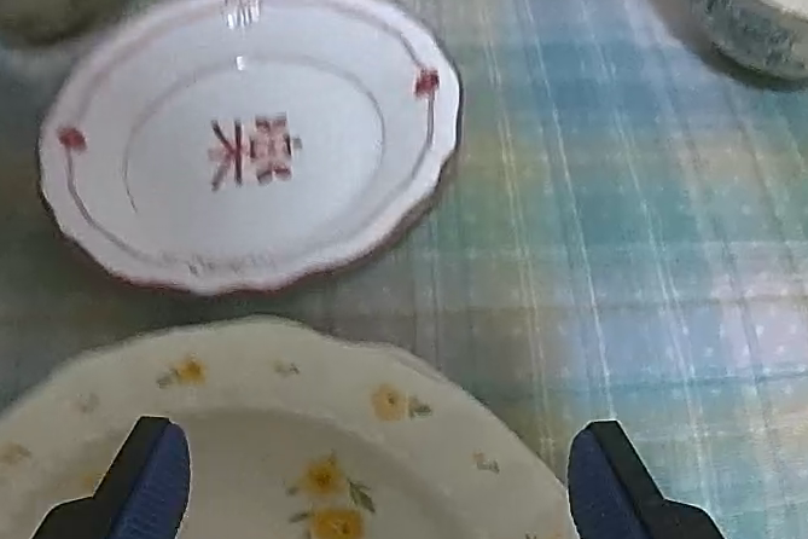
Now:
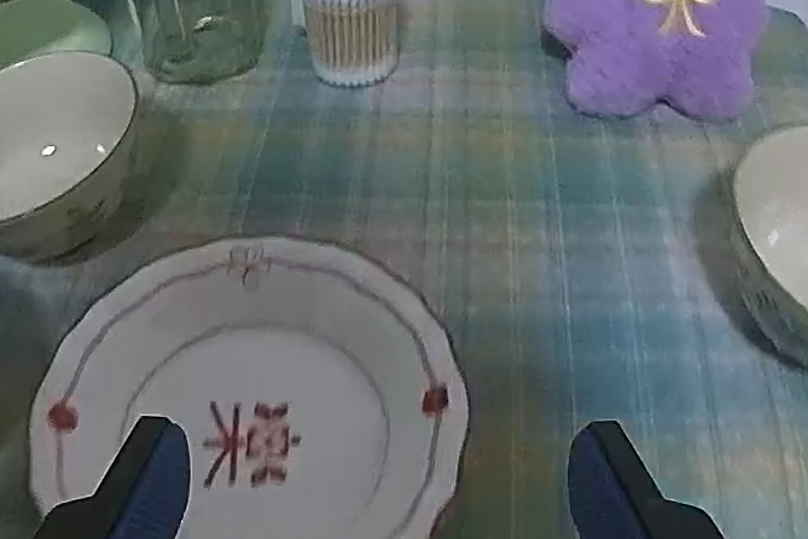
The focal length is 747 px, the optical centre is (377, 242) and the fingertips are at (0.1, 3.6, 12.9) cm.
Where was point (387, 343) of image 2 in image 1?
[374, 51]
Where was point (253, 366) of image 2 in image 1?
[249, 90]
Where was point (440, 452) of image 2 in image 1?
[437, 120]
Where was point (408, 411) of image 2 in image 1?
[401, 100]
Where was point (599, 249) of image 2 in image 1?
out of view
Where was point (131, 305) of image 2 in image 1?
[131, 48]
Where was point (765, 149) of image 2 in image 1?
out of view
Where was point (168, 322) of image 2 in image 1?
[166, 62]
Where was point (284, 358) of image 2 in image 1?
[278, 79]
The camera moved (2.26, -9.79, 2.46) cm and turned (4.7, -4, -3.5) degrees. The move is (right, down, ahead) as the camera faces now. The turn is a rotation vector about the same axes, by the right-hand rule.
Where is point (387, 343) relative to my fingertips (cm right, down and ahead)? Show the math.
Match in image 1: (374, 51)
Lens distortion: small
Corrected for the turn = (374, 51) rotated by (-4.7, 4, 3.5) degrees = (435, 116)
Shift in y = 116 - 343 = -227 px
Pixels from centre = 116 - 242 = -126 px
Depth = (focal length * move down - pixels from centre * move ahead) / shift = (747 * (-9.79) - (-126) * 2.46) / (-227) = (-7313.13 - (-309.96)) / (-227) = -7003.17 / (-227) = 30.9 cm
Right of the camera = (x - centre x) * depth / focal length = (387 - 377) * 30.9 / 747 = 0.4 cm
Down from the camera = (y - centre y) * depth / focal length = (343 - 242) * 30.9 / 747 = 4.2 cm
From the fingertips = (right, down, depth) - fingertips = (0.4, 4.2, 30.9) - (0.1, 3.6, 12.9) = (0.3, 0.6, 18.0) cm
If I closed now, would that point be between the fingertips? no
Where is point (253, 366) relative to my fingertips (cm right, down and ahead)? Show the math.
Match in image 1: (249, 90)
Lens distortion: small
Corrected for the turn = (249, 90) rotated by (-4.7, 4, 3.5) degrees = (311, 148)
Shift in y = 148 - 366 = -218 px
Pixels from centre = 148 - 242 = -94 px
Depth = (focal length * move down - pixels from centre * move ahead) / shift = (747 * (-9.79) - (-94) * 2.46) / (-218) = (-7313.13 - (-231.24)) / (-218) = -7081.89 / (-218) = 32.5 cm
Right of the camera = (x - centre x) * depth / focal length = (253 - 377) * 32.5 / 747 = -5.4 cm
Down from the camera = (y - centre y) * depth / focal length = (366 - 242) * 32.5 / 747 = 5.4 cm
From the fingertips = (right, down, depth) - fingertips = (-5.4, 5.4, 32.5) - (0.1, 3.6, 12.9) = (-5.5, 1.8, 19.6) cm
If I closed now, would that point be between the fingertips? no
